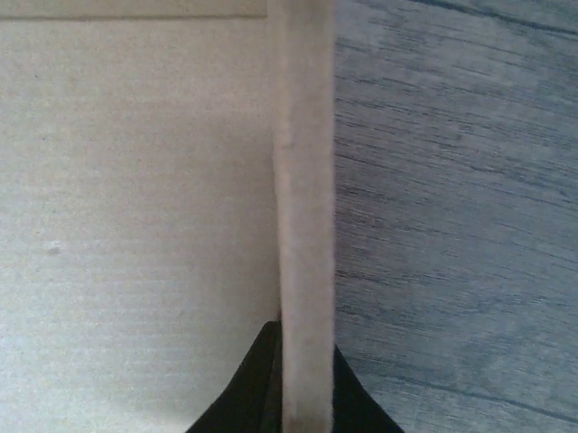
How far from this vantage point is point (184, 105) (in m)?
0.091

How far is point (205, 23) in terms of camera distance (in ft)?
0.293

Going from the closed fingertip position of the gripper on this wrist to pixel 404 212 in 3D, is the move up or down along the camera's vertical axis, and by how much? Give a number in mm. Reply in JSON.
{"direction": "up", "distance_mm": 36}

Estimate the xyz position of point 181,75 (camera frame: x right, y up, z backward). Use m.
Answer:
(-0.027, 0.036, -0.090)

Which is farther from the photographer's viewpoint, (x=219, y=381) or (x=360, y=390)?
(x=219, y=381)

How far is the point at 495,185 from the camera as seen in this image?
3.81 inches

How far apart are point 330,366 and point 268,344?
0.054ft

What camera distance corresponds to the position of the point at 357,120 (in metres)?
0.094

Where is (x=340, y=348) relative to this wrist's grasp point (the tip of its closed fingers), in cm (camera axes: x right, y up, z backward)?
(1.4, -0.3, -0.6)

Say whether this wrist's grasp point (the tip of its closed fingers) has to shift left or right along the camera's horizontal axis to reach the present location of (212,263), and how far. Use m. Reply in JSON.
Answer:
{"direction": "left", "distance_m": 0.022}

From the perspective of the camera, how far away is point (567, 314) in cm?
10.1

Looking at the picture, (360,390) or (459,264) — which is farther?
(459,264)

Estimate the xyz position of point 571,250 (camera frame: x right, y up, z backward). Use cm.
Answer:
(8.1, -1.0, -9.9)

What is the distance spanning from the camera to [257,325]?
0.097 m

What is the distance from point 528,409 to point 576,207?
0.199 feet

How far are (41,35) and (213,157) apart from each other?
53mm

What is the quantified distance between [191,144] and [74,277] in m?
0.048

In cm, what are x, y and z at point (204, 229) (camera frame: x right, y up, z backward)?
(-2.2, -0.4, -9.4)

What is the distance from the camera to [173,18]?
0.292 feet

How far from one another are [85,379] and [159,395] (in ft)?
0.069

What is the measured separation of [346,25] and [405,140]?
0.111 ft

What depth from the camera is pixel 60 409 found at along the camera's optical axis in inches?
3.88

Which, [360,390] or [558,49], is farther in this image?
[558,49]

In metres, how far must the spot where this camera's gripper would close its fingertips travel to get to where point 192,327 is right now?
0.028

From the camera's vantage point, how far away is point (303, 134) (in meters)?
0.080
